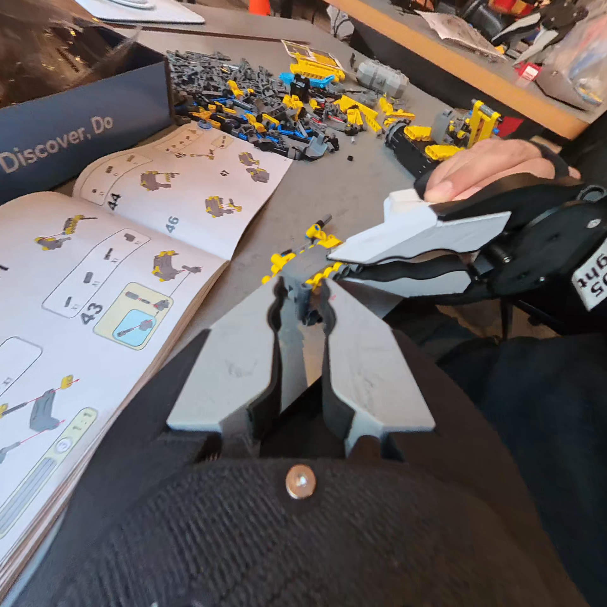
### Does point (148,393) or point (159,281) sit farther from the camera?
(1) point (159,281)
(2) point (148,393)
1

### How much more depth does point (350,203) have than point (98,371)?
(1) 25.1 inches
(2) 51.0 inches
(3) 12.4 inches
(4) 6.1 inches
4

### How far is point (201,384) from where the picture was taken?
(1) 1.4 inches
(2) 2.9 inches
2

